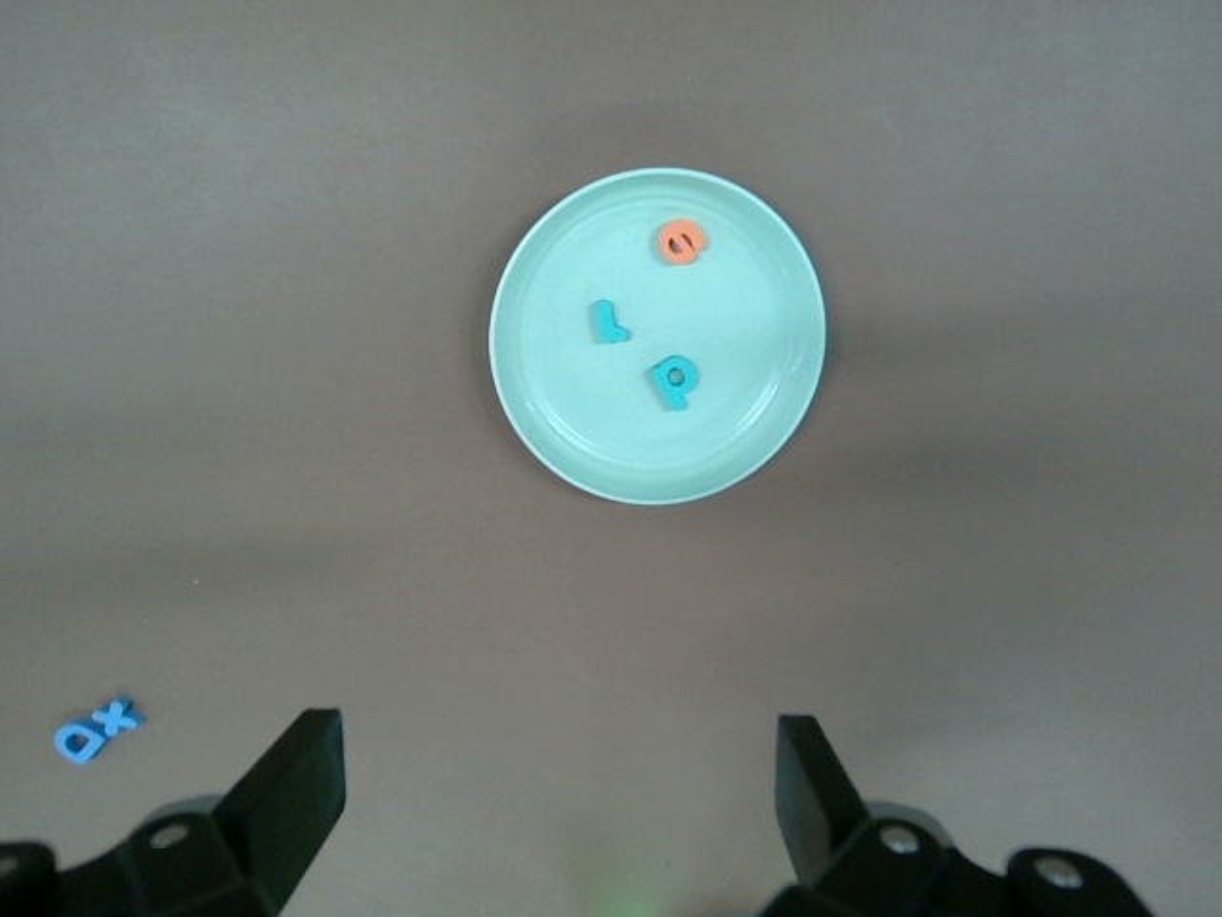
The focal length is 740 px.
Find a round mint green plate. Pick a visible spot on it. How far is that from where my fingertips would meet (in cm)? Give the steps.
Where the fingertips would meet: pixel (567, 730), depth ~ 16.4 cm
Round mint green plate: pixel (596, 306), depth ~ 44.1 cm
Forward = object depth - fingertip depth = 44.1 - 16.4 = 27.7 cm
Right of the fingertips ~ -0.1 cm
Down from the fingertips ~ -15.2 cm
Distance = sqrt(forward**2 + right**2 + down**2) = sqrt(27.7**2 + (-0.1)**2 + (-15.2)**2) = 31.6 cm
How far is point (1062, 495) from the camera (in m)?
0.50
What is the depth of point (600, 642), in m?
0.53
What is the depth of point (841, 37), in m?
0.41
